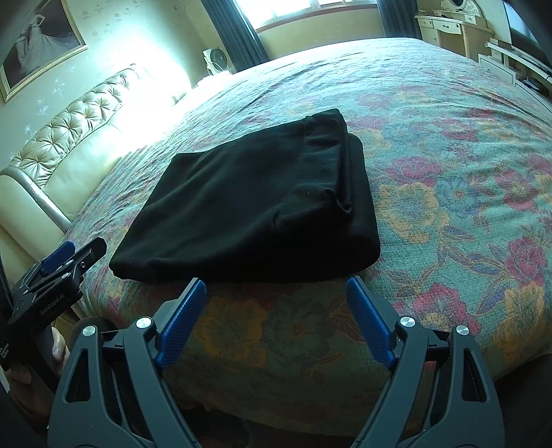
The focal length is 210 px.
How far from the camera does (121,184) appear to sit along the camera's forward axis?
0.631 m

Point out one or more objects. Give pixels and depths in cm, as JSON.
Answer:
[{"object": "floral bedspread", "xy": [449, 179], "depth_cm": 17.4}]

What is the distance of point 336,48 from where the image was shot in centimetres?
90.9

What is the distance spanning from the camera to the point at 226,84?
3.425 ft

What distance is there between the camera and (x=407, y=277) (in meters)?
0.139

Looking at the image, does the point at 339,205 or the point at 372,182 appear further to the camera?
the point at 372,182

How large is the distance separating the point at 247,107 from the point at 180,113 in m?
0.729

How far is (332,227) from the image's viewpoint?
0.450ft

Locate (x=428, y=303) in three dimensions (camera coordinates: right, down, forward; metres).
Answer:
(0.112, 0.060, 0.119)

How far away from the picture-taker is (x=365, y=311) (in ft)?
0.286

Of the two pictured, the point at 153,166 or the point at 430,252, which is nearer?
the point at 430,252

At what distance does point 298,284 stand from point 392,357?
0.118 m

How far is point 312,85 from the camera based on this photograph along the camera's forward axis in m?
0.490

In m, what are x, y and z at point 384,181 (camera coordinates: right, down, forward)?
(0.117, -0.046, 0.206)

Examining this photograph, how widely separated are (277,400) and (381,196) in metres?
0.208

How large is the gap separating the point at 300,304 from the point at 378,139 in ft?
0.776

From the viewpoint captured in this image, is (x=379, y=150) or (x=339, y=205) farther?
(x=379, y=150)

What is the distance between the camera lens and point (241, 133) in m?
0.420
